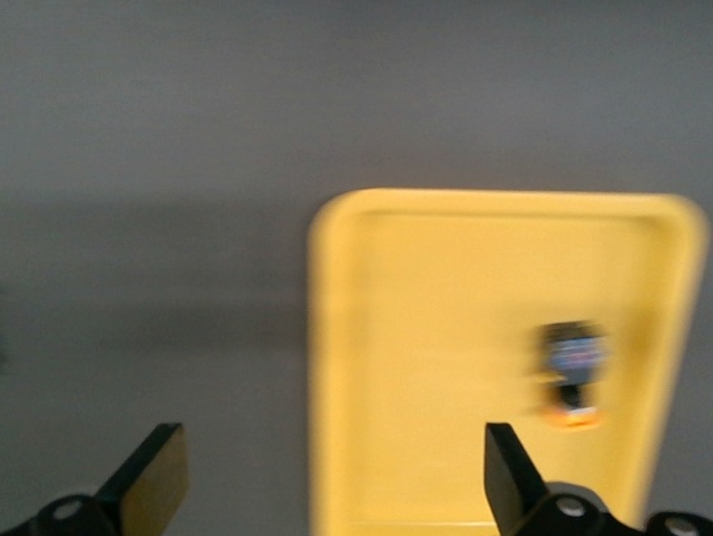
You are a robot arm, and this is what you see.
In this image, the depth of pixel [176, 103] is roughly 0.347 metres.
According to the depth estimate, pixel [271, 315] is 0.398 metres from the camera.
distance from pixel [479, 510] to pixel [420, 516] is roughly 0.054 metres
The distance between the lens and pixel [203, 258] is 0.383 metres.
